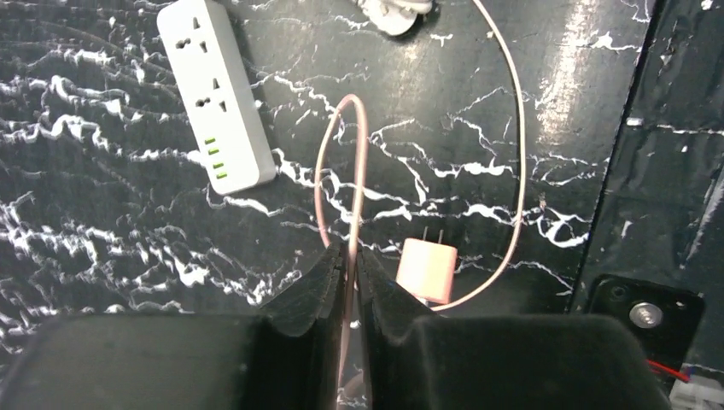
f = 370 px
After turning the image 90 degrees clockwise, is the plug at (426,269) above or below the white power strip?
below
If this photo were rotated a quarter turn counterclockwise, would the plug end up above or below the white power strip?
above
With y measured upward from the image's bottom edge, is the y of the white power strip less than the y of the plug?
no
